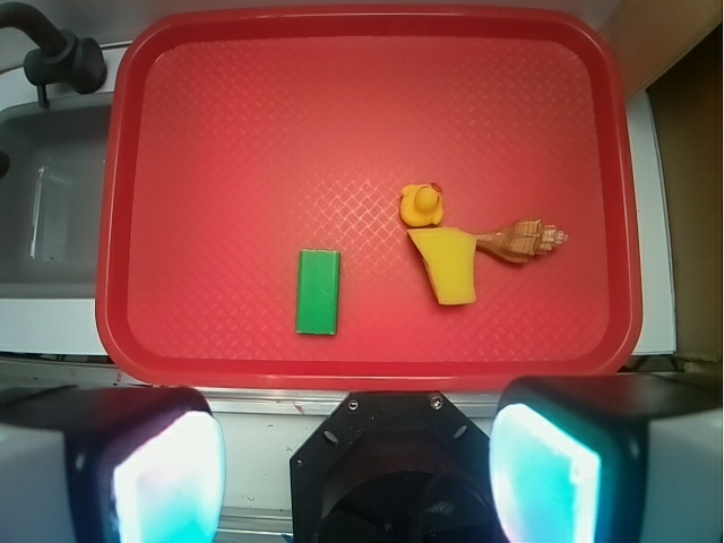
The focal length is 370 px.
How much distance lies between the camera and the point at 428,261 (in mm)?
273

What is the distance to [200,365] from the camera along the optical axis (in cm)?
28.3

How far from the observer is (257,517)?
27.8 centimetres

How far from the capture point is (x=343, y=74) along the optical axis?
306mm

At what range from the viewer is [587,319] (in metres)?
0.288

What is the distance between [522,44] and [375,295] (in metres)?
0.252

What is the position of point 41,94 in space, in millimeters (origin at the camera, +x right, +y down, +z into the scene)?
(-270, -163, 304)

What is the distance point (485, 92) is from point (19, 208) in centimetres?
41.5

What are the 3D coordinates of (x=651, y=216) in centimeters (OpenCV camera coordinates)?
(26.0, -5.1, 29.6)

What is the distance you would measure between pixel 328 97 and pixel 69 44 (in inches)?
8.65

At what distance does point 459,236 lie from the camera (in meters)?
0.271

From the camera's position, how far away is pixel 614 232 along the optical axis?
0.940 ft

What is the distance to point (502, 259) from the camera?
0.292 meters

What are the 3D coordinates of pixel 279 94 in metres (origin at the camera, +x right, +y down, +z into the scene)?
(-0.053, -0.152, 0.305)

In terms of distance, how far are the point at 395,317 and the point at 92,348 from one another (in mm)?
247

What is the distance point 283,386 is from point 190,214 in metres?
0.155

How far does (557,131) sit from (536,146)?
23mm

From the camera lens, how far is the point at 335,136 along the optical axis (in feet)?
0.989
